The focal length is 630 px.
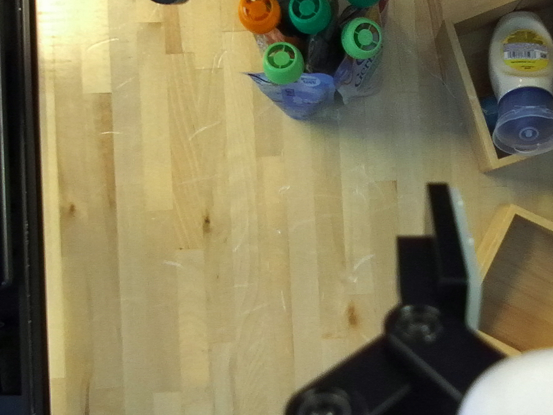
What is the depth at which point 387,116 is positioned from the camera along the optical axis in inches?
24.74

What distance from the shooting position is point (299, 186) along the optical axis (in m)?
0.640

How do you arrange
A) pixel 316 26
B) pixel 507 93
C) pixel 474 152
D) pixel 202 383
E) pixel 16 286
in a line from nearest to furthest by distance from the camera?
1. pixel 316 26
2. pixel 507 93
3. pixel 474 152
4. pixel 202 383
5. pixel 16 286

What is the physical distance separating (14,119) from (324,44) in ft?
1.115

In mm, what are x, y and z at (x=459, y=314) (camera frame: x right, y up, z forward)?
(32, -19, 107)

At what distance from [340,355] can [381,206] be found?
0.512ft

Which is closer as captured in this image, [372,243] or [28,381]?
[372,243]

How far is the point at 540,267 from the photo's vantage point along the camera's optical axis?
59.8 centimetres

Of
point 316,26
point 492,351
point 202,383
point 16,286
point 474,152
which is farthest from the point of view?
point 16,286

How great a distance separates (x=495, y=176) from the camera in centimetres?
61.3

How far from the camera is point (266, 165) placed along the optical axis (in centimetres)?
64.5

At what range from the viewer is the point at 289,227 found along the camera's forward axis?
0.641 meters

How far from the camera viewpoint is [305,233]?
63.9 cm

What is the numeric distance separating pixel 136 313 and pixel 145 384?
0.070 metres

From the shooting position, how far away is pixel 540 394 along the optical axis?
2.77 inches

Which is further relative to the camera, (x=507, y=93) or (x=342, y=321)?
(x=342, y=321)

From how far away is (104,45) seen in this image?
669mm

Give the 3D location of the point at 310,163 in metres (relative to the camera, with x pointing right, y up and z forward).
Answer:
(0.035, 0.045, 0.639)

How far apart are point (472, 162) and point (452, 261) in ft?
1.757

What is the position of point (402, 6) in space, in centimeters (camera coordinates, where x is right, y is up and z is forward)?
(12.8, 20.5, 62.8)

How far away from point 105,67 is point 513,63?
0.402m

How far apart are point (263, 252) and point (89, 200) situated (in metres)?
0.181
